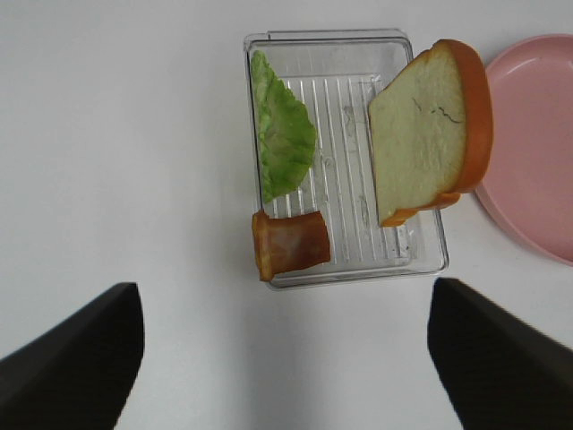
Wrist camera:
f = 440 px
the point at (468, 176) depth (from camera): 25 centimeters
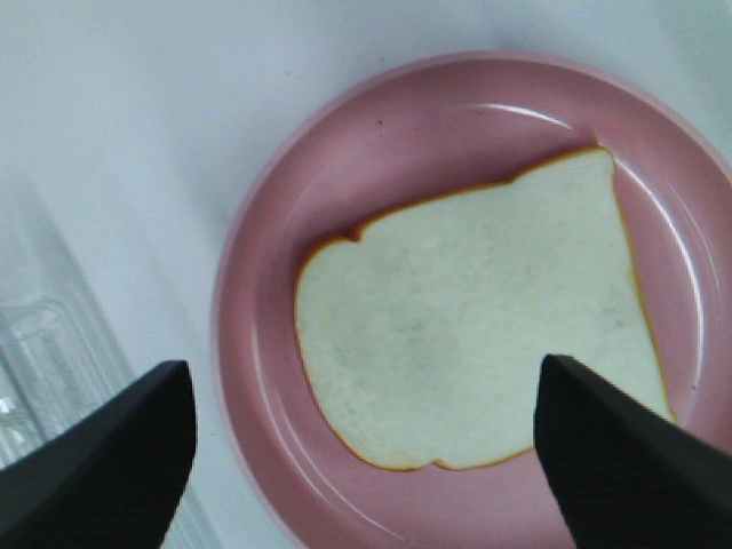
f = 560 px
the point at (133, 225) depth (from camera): 23 centimeters
